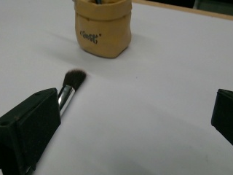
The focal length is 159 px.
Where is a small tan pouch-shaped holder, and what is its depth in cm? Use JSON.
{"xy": [103, 28], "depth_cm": 20.2}
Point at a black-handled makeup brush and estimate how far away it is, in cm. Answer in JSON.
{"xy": [70, 84], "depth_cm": 18.3}
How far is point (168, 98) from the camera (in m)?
0.18
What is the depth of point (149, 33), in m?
0.30
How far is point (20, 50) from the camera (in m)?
0.26
